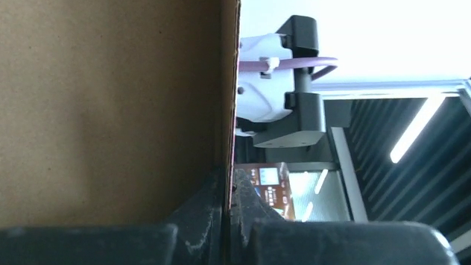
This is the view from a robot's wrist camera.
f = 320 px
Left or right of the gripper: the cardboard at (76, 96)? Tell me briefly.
The cardboard at (76, 96)? left.

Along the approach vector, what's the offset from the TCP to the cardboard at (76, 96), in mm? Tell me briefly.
Estimated 7 millimeters.

